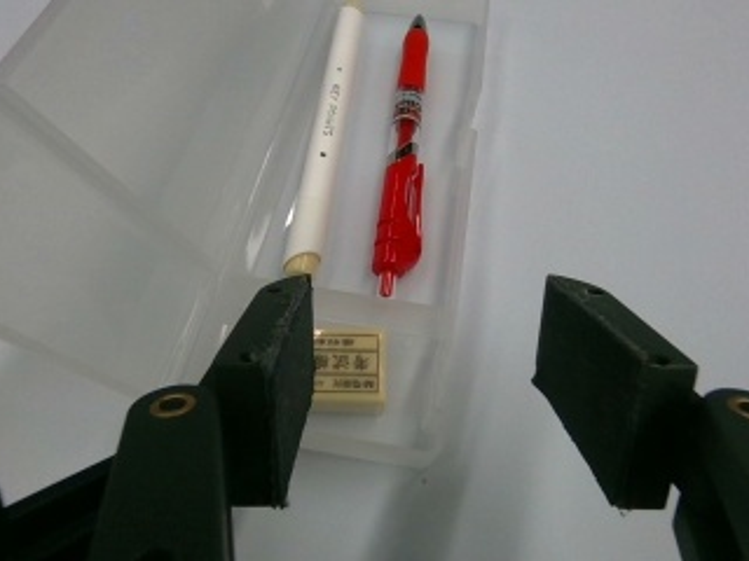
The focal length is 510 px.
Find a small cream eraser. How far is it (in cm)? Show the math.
Pixel: (352, 372)
Edges: (348, 328), (348, 412)
Size in the image = 412 - 328 = 84 px
True size ≈ 2.4 cm
Depth = focal length × true size / size in the image = 510 × 2.4 / 84 = 14.6 cm
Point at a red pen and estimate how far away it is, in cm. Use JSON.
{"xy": [399, 218], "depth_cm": 17.5}
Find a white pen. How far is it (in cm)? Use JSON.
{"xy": [312, 204], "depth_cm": 17.7}
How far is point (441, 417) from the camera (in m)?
0.153
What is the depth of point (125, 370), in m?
0.130
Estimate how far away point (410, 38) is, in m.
0.224
